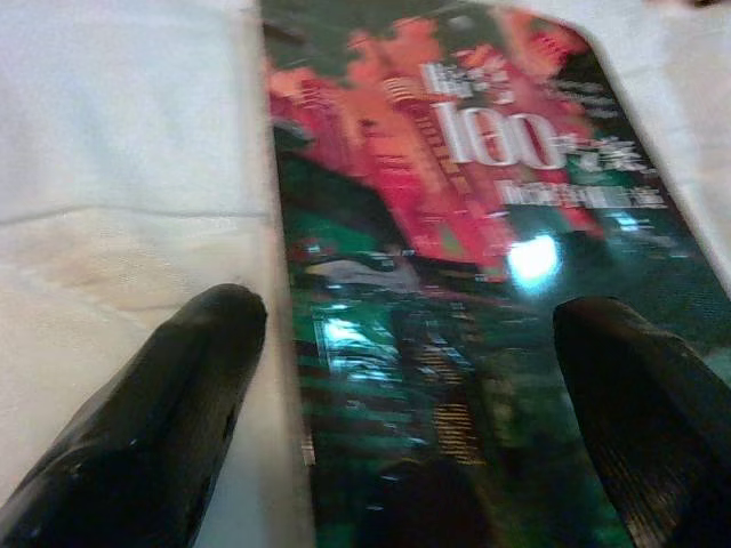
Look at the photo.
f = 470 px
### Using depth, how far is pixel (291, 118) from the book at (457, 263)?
Around 6.0 centimeters

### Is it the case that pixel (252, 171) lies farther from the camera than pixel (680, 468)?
Yes

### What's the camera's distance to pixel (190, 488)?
Around 6.8 centimeters

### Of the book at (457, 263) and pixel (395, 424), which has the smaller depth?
Pixel (395, 424)

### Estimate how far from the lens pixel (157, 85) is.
Around 12.4 centimeters

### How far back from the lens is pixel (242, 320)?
Around 8.8 centimeters

